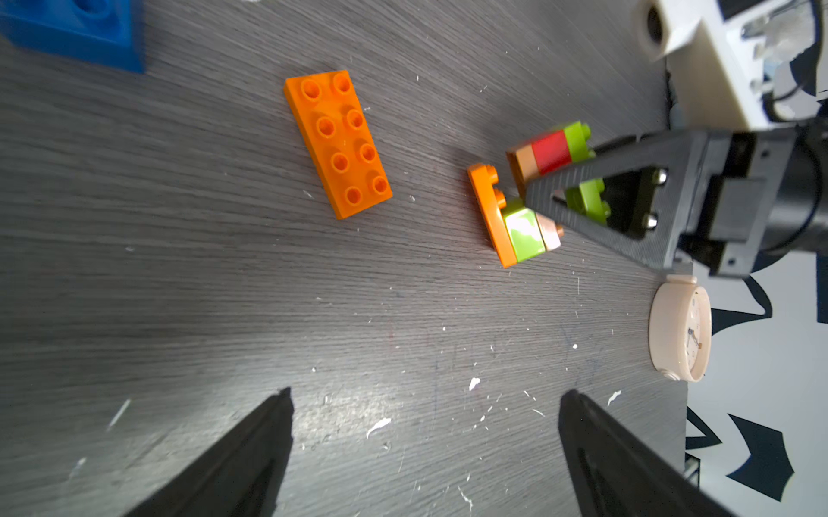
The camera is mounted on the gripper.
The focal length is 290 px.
What are the coordinates, in meters, of the small round clock in a camera-centered frame with axes x right, y down, z forward?
[0.329, 0.095, 0.367]

